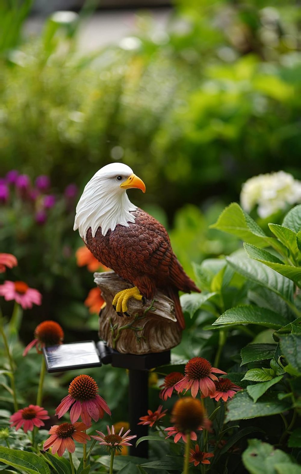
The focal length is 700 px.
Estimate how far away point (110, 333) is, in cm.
76.7
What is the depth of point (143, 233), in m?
0.728
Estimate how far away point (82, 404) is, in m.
0.684
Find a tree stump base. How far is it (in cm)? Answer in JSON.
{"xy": [139, 322], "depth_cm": 74.4}
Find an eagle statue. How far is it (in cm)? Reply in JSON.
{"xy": [129, 239], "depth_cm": 71.9}
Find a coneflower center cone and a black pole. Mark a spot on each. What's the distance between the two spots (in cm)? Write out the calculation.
Coneflower center cone: pixel (187, 414), depth ≈ 60.1 cm
Black pole: pixel (138, 409), depth ≈ 77.7 cm
Offset across the image ≈ 6.0 cm
Depth offset = 77.7 - 60.1 = 17.6 cm
Distance = √(offset across the image² + depth offset²) = √(6.0² + 17.6²) = 18.6 cm
